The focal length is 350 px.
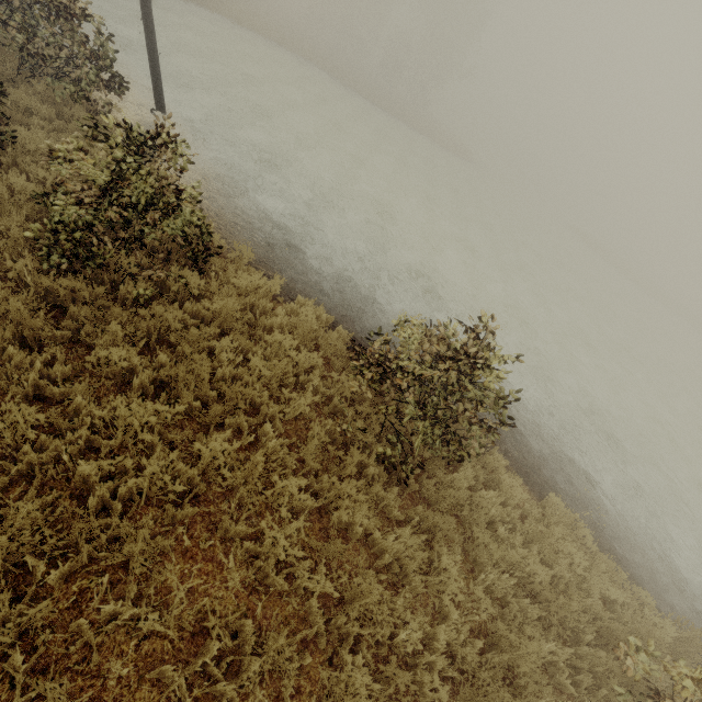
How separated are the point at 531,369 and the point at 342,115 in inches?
896

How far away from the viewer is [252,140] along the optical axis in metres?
13.0

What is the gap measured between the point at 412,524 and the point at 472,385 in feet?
7.37

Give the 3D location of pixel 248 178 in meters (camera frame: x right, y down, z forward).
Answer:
(-3.11, -5.24, 10.66)

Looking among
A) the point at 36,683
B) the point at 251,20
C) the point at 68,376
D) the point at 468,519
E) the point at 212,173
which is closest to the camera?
the point at 36,683

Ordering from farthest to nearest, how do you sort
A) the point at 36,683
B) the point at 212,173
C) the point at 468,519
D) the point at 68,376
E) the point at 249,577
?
the point at 212,173 → the point at 468,519 → the point at 68,376 → the point at 249,577 → the point at 36,683

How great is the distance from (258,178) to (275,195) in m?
0.90

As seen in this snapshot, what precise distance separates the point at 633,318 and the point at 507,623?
3441 cm

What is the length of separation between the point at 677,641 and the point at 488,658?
4.28 m

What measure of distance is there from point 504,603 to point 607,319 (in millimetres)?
25975

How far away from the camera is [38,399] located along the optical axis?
4004mm

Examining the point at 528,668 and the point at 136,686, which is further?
the point at 528,668

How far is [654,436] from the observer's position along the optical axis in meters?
13.6

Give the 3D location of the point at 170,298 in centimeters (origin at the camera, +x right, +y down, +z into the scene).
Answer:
(-300, -87, 584)

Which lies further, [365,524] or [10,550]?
[365,524]

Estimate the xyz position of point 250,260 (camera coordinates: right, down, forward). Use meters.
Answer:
(-2.01, -1.81, 7.02)

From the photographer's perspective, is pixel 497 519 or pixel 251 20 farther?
pixel 251 20

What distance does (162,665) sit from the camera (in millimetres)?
3123

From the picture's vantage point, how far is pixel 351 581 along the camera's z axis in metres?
4.18

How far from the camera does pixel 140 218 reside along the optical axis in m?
5.11

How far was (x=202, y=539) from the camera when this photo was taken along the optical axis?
388cm

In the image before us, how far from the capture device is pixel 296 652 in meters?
3.64
